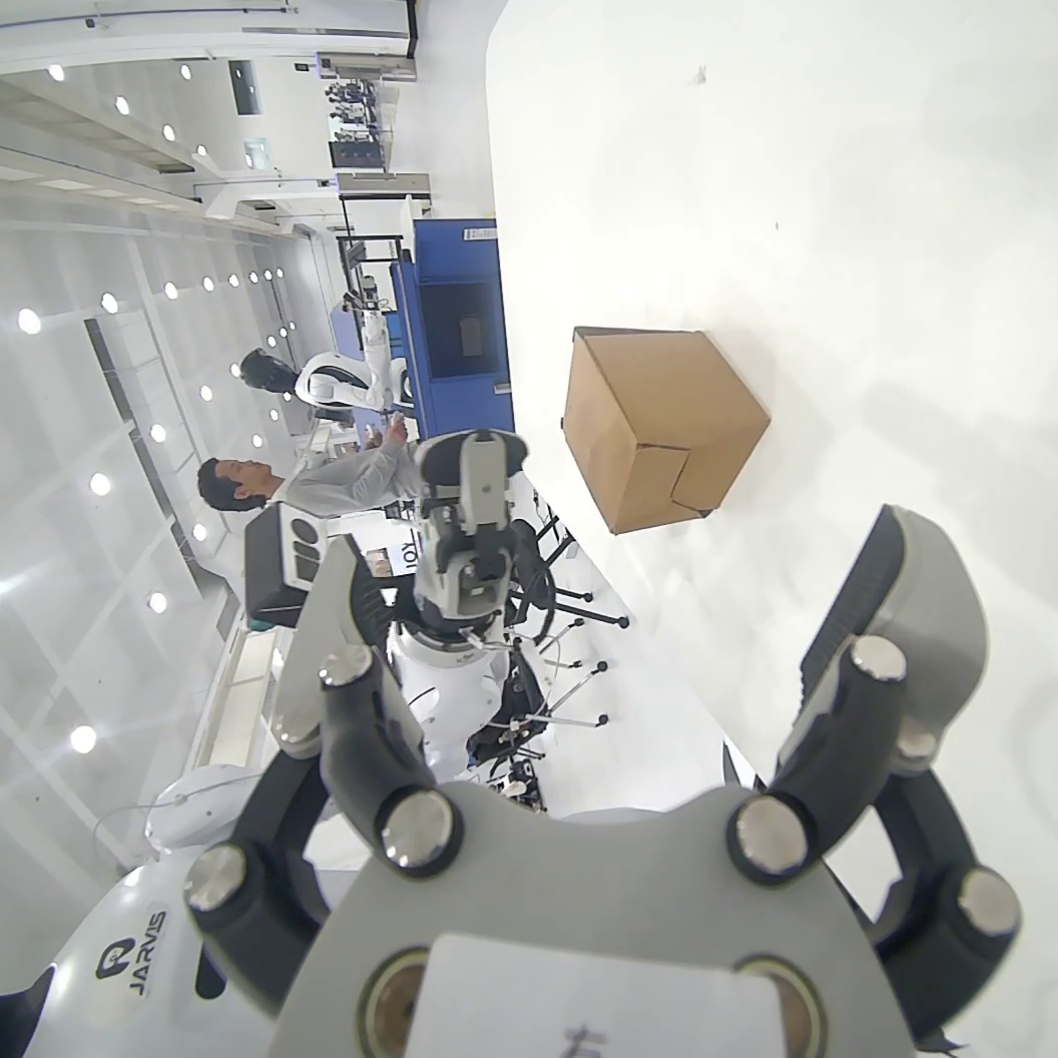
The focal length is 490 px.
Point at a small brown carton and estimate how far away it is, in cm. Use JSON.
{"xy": [661, 426], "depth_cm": 24.6}
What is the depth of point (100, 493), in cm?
419.1
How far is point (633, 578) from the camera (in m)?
0.45
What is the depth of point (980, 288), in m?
0.16
